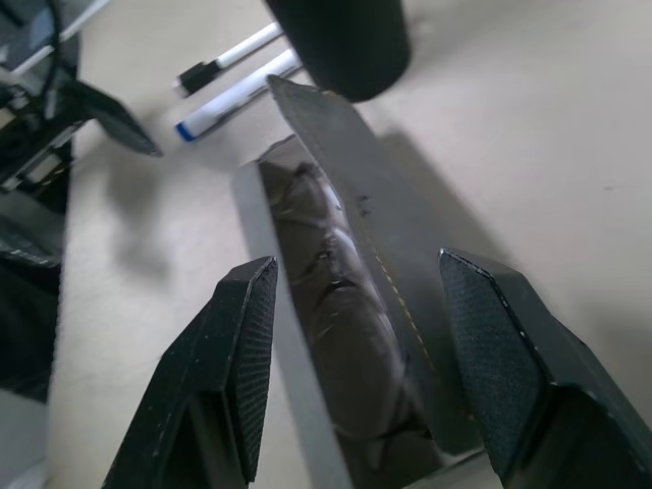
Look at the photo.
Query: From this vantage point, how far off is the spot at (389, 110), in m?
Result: Around 0.215 m.
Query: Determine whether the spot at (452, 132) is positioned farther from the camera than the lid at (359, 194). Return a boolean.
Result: True
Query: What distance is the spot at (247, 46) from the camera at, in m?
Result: Around 0.299 m.
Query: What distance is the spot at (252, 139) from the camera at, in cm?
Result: Around 25.4 cm.
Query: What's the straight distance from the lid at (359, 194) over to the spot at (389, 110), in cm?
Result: Around 9.5 cm.
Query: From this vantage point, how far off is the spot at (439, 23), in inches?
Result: Around 9.2 in.
